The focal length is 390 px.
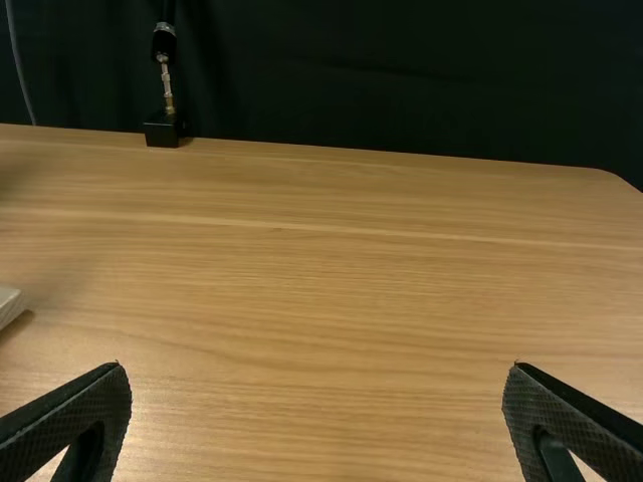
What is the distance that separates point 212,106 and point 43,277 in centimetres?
45.0

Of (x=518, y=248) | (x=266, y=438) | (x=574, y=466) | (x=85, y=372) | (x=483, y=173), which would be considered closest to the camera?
(x=574, y=466)

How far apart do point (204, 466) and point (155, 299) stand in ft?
0.477

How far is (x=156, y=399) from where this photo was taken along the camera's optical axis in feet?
0.803

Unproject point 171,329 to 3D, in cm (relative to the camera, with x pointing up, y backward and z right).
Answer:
(-6.5, -29.2, -10.8)

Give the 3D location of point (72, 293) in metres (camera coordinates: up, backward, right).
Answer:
(-0.042, -0.315, -0.197)

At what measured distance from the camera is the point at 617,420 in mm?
64

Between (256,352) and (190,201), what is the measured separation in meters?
0.232

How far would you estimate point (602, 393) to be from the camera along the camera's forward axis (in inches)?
10.68

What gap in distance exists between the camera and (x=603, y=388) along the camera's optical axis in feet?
0.901

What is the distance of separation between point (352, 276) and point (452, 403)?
0.138 m

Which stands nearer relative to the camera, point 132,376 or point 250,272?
point 132,376

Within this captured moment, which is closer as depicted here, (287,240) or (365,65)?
(287,240)

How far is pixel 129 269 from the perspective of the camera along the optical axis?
1.128 feet

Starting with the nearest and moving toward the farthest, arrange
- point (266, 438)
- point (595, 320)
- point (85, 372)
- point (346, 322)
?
point (266, 438), point (85, 372), point (346, 322), point (595, 320)

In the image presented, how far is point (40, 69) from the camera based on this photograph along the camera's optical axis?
64.8 cm

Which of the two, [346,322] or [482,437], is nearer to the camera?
[482,437]

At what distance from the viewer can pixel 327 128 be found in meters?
0.688

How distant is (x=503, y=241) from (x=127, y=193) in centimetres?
42.9

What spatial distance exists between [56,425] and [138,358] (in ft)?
0.711

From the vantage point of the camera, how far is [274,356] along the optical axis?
0.912ft

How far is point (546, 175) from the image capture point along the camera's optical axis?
57.9 centimetres

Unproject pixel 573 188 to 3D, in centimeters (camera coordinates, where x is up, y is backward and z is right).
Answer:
(7.8, -54.9, 36.7)
